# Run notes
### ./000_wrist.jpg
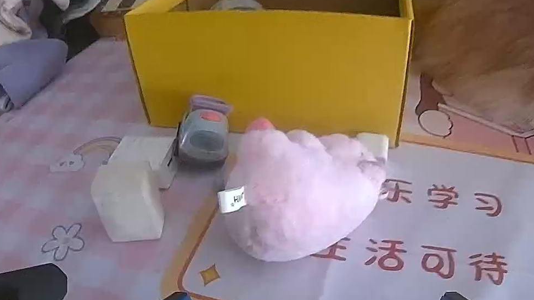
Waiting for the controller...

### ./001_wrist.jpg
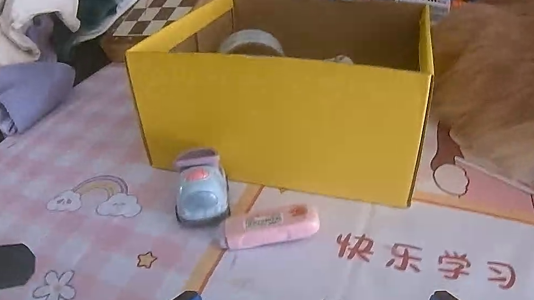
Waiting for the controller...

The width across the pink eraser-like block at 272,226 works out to 2.6cm.
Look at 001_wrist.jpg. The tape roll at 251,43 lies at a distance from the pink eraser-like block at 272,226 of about 20.7cm.
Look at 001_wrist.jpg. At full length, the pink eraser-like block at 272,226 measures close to 6.9cm.
